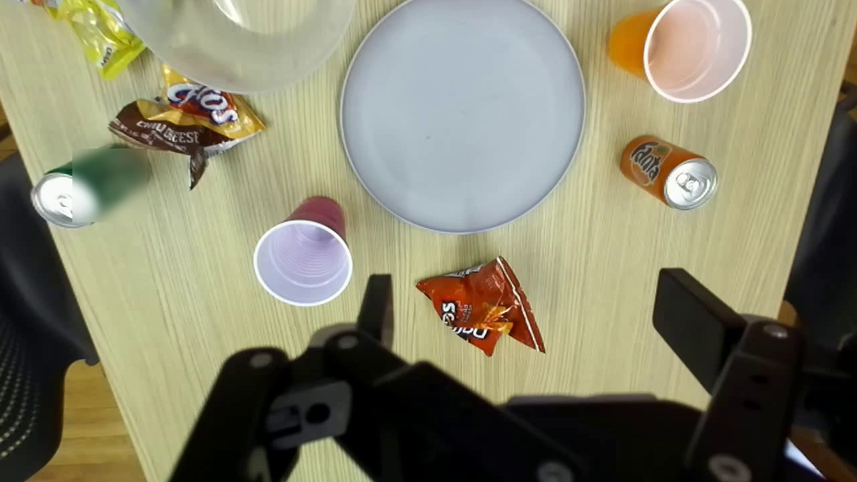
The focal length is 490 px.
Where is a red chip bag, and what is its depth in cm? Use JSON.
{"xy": [475, 308], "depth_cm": 58.1}
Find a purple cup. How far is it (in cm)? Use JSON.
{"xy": [304, 253], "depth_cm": 54.4}
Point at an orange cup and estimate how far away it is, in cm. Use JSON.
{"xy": [669, 49], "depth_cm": 50.3}
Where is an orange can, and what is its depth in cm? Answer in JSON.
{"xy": [669, 173], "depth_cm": 47.6}
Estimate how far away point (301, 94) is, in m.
0.52
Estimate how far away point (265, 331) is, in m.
0.63
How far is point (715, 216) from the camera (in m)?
0.60
